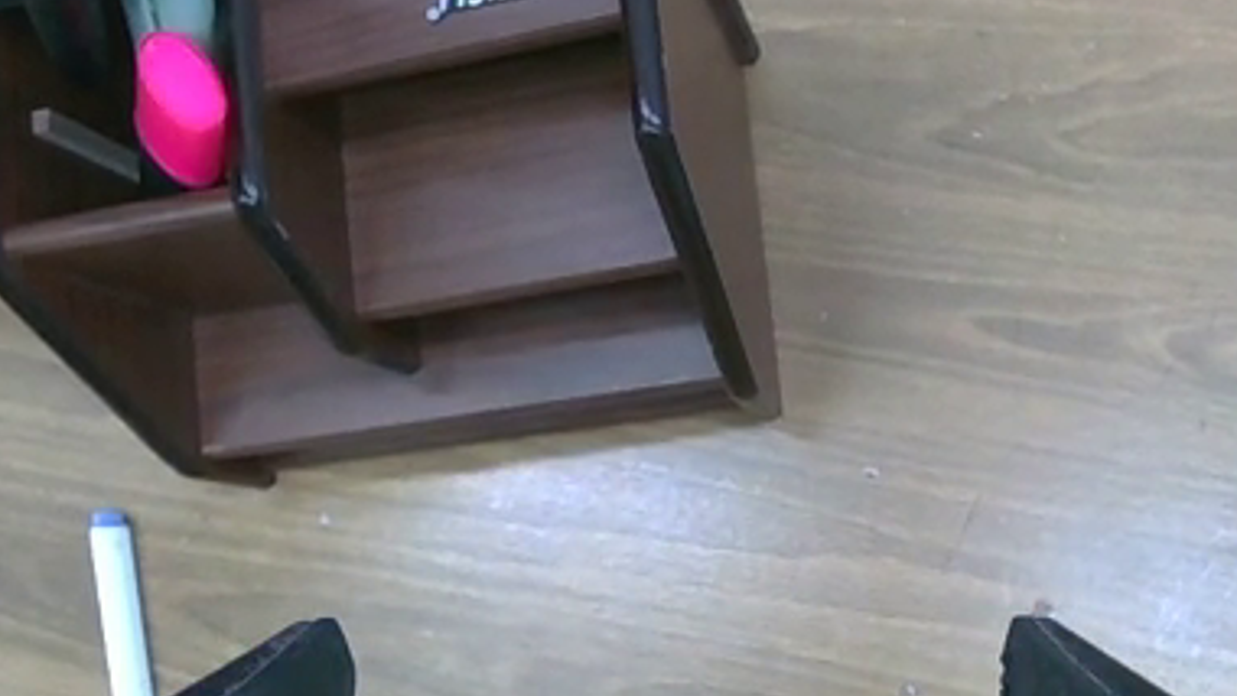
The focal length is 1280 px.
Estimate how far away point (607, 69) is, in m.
0.338
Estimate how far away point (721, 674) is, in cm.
40.3
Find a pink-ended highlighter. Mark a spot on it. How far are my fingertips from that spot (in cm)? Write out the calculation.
Where the fingertips would meet: pixel (669, 650), depth ~ 14.9 cm
Pink-ended highlighter: pixel (180, 108), depth ~ 29.4 cm
Forward = object depth - fingertip depth = 29.4 - 14.9 = 14.5 cm
Right of the fingertips ~ -11.9 cm
Down from the fingertips ~ -10.6 cm
Total distance = sqrt(forward**2 + right**2 + down**2) = sqrt(14.5**2 + (-11.9)**2 + (-10.6)**2) = 21.5 cm
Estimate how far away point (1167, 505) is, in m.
0.382
